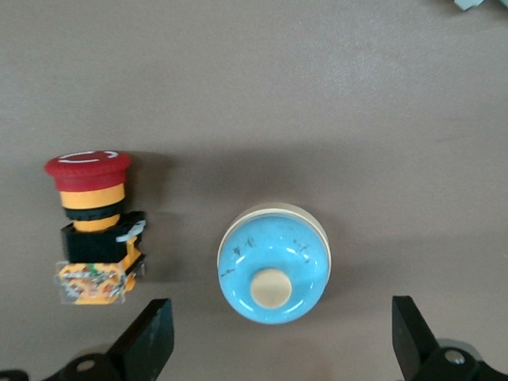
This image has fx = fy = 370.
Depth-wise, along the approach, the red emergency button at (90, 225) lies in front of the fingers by 2.7 centimetres.
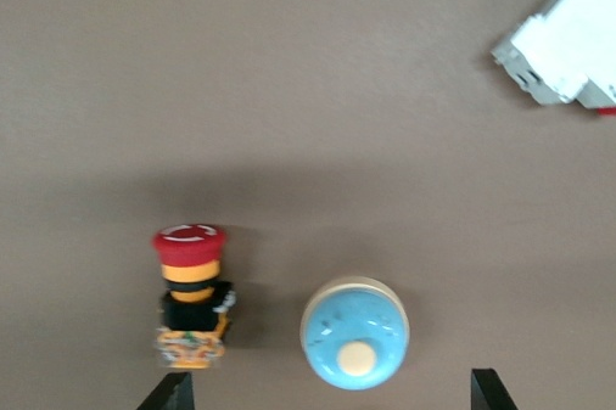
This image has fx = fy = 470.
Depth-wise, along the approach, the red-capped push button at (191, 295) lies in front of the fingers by 9.5 centimetres.
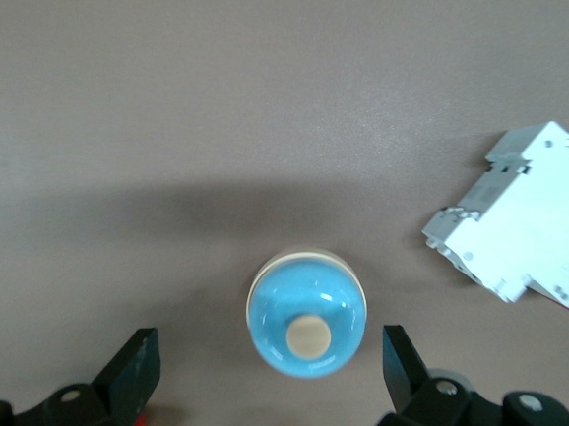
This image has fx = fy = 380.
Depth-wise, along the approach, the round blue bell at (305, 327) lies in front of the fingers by 0.7 centimetres.
